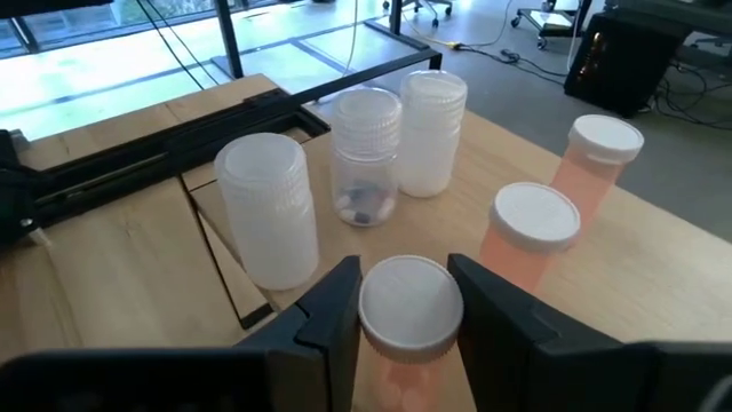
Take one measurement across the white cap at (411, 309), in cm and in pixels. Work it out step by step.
True span ≈ 2.6 cm
Opposite edges: (411, 255), (411, 362)
Apparent span = 362 − 255 = 107 px
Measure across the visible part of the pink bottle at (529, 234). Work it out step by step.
True span ≈ 2.4 cm
Opposite edges: (489, 211), (560, 251)
Apparent span = √((560 − 489)² + (251 − 211)²) = 81 px
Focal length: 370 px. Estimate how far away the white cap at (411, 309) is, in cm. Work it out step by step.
Depth = focal length × true span ÷ apparent span = 370 × 2.6 ÷ 107 = 9.0 cm
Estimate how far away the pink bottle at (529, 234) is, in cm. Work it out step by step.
Depth = focal length × true span ÷ apparent span = 370 × 2.4 ÷ 81 = 11.0 cm
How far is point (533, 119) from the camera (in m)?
2.17
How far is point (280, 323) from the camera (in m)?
0.07
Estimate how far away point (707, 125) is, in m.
2.19
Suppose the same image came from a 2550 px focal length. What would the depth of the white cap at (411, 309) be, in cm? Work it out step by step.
Depth = focal length × true span ÷ apparent span = 2550 × 2.6 ÷ 107 = 62.0 cm
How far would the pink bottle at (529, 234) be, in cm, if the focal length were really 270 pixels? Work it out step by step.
Depth = focal length × true span ÷ apparent span = 270 × 2.4 ÷ 81 = 8.0 cm
